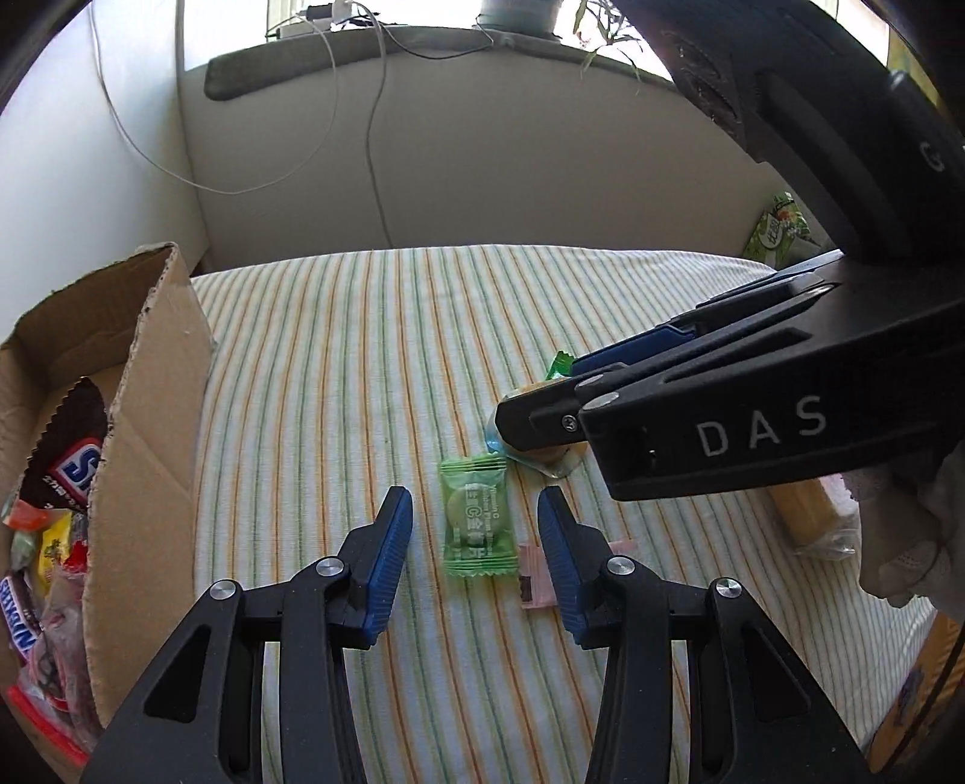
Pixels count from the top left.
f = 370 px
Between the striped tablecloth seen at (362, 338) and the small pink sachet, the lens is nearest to the small pink sachet.
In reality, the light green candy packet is 2.2 cm wide.
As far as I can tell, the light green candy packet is 12.0 cm from the camera.
